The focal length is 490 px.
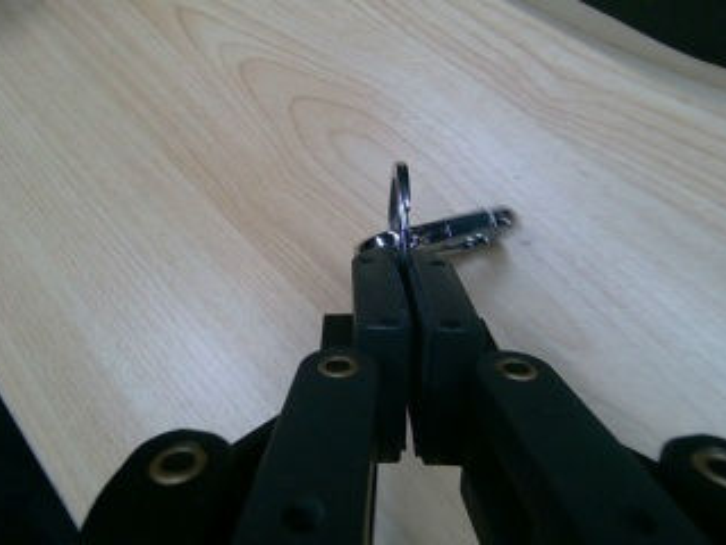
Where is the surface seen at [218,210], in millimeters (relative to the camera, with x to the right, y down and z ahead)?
(-49, -21, 166)

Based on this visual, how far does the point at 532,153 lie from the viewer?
6.02 inches

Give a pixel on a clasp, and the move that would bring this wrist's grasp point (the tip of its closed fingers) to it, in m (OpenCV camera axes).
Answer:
(461, 228), offset (0.021, -0.019, 0.031)

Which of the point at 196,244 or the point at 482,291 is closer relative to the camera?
the point at 482,291

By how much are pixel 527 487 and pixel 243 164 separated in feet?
0.47

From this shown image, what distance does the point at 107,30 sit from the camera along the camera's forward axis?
207mm

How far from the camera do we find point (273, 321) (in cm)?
14.9

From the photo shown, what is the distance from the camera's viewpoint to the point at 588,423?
60mm

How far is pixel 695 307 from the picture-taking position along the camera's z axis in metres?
0.13

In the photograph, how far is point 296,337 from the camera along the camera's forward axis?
14.6 centimetres

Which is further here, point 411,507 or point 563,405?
point 411,507

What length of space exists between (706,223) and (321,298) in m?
0.11

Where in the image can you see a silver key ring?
[400,196]

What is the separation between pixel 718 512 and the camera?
0.169 feet

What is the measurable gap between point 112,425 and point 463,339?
120mm

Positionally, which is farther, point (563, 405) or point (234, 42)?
point (234, 42)

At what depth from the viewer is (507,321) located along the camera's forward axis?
5.39 inches

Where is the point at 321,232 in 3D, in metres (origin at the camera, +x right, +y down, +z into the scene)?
(-0.013, -0.013, 0.156)

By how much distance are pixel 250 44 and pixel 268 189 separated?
66 mm
